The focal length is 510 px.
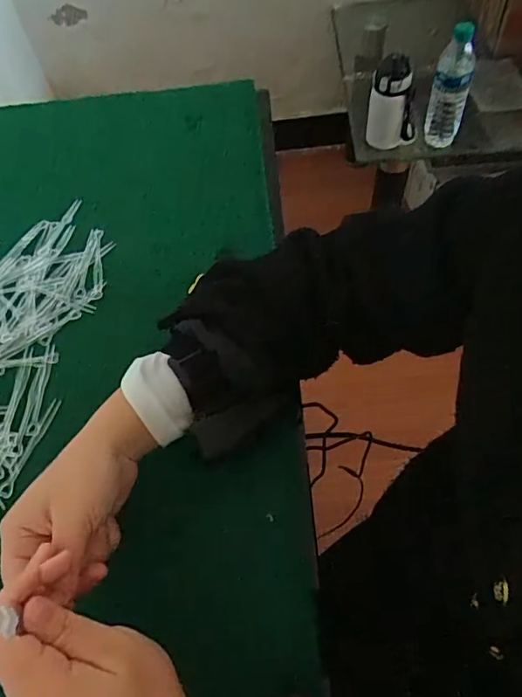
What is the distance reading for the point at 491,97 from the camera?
3.360 ft

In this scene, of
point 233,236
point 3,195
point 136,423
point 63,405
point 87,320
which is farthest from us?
point 233,236

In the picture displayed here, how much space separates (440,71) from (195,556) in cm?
89.6

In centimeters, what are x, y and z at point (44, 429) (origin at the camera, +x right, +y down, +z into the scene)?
(-18.0, 6.7, 42.5)

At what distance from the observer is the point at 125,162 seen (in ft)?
2.562

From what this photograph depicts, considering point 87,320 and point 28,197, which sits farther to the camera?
point 28,197

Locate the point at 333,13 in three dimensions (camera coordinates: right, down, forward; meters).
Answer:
(0.187, -0.858, 1.308)

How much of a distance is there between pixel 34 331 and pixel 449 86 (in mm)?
838

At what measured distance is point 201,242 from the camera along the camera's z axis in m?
0.952

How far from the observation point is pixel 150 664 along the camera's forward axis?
27.2 cm

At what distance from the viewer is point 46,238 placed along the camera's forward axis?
0.533m

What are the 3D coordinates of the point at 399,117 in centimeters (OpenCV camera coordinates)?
(26.5, -44.2, 97.6)

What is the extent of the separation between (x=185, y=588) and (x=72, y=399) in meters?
0.213

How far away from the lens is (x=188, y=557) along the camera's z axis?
19.65 inches

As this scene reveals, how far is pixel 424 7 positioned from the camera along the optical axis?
118.9cm

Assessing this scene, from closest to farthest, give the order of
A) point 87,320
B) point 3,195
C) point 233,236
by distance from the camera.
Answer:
point 87,320 → point 3,195 → point 233,236

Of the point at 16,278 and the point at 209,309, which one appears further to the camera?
the point at 16,278

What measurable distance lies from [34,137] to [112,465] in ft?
1.877

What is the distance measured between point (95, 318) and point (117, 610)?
269 millimetres

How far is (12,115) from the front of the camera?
2.225 feet

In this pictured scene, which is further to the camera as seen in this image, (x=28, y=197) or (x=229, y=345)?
(x=28, y=197)

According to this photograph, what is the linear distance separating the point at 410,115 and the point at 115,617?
95.9 cm

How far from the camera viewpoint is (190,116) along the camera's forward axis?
0.701m
